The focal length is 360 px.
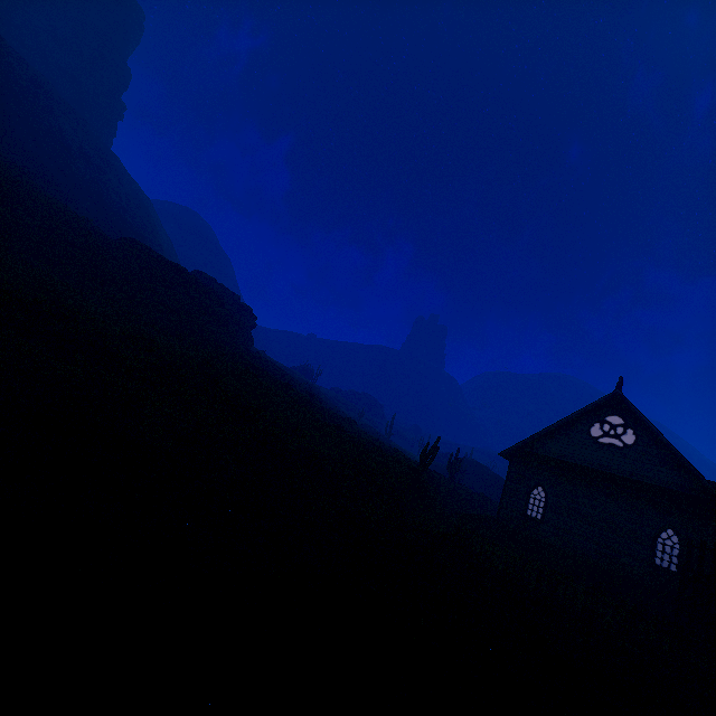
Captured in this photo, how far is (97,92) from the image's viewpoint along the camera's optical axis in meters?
53.9

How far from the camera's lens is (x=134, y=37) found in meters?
58.2

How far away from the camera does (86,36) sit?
2063 inches

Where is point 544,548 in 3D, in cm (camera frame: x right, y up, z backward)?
(1067, -1092, -2050)

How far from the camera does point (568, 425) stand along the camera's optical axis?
22016 mm

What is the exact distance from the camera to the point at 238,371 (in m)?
23.0

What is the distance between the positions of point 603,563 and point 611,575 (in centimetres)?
58

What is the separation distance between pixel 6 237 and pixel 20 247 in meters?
0.76

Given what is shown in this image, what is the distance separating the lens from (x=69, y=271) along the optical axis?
2295 cm

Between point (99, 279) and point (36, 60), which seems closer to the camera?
point (99, 279)

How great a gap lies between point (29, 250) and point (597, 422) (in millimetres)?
35632

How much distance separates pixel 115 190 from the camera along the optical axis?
49812 millimetres

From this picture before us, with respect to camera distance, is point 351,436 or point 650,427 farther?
point 351,436

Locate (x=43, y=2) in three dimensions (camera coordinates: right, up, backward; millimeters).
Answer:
(-43709, 49299, -49688)

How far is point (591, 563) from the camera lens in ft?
61.7

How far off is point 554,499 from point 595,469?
9.46ft

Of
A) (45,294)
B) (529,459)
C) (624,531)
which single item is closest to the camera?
(45,294)

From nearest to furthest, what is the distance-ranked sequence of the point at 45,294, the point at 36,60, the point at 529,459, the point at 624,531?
the point at 45,294
the point at 624,531
the point at 529,459
the point at 36,60

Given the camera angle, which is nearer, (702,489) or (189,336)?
(702,489)

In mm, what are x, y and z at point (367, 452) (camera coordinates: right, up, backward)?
(568, -5644, -21375)

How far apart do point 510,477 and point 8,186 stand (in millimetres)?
38883

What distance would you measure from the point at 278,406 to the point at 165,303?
13263mm

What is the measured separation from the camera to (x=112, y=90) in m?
55.7
